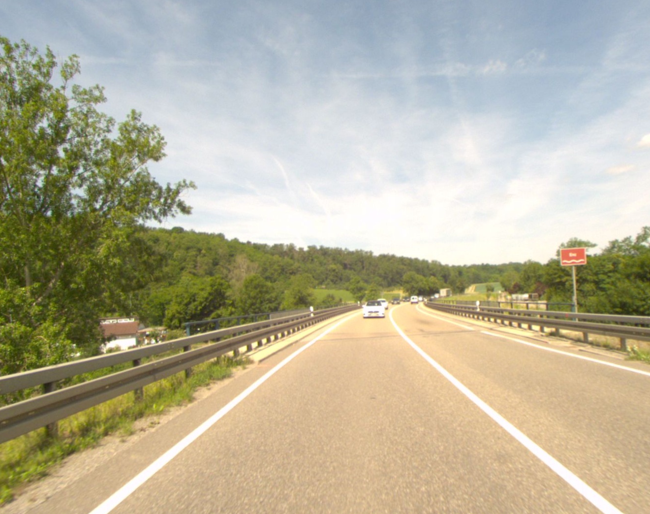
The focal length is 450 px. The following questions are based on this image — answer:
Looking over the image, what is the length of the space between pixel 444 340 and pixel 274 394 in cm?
1043

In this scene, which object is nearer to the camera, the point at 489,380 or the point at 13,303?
the point at 489,380

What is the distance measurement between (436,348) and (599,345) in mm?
4840

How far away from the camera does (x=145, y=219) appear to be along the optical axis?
2851 centimetres

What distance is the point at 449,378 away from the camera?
872cm

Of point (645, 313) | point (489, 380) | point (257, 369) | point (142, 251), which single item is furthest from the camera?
point (645, 313)

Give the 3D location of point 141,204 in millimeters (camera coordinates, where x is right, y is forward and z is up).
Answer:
(-10656, 27603, 2957)

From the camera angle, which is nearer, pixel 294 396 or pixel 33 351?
pixel 294 396

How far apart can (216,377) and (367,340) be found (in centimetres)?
991

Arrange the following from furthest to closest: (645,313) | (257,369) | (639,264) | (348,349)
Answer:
(639,264)
(645,313)
(348,349)
(257,369)

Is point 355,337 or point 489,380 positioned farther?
point 355,337

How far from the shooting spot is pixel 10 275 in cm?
2625

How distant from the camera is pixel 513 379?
833 cm

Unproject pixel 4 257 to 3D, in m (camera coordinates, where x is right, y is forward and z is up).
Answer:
(-16.81, 24.86, -0.20)

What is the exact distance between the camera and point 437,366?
10.5 metres

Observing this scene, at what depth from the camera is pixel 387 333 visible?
21.2 m

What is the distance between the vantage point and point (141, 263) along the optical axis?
30469mm

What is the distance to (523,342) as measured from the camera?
1504 cm

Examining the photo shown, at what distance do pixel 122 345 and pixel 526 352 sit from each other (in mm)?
81403

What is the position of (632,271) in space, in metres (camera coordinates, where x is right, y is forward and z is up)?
(30.62, 42.73, -1.45)

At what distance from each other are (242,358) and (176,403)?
512 cm

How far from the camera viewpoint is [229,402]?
294 inches

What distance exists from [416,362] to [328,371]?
2.34m
